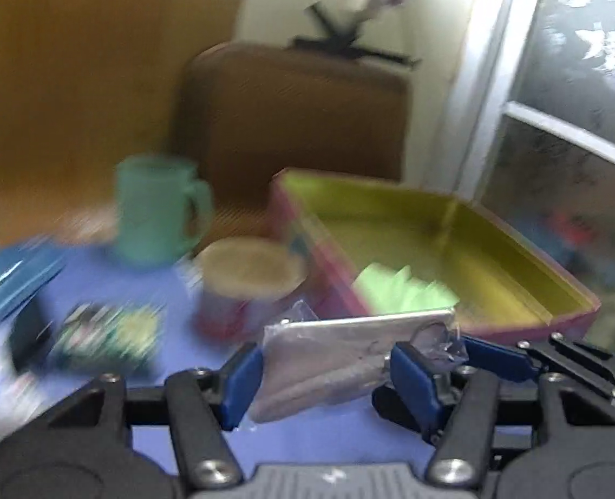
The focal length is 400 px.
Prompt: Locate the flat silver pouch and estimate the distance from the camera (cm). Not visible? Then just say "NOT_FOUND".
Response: (335, 356), 15.3 cm

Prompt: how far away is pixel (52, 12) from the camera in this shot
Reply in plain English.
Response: I'd say 29.5 cm.

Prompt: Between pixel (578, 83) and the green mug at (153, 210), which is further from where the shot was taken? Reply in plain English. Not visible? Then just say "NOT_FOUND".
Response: Pixel (578, 83) is further.

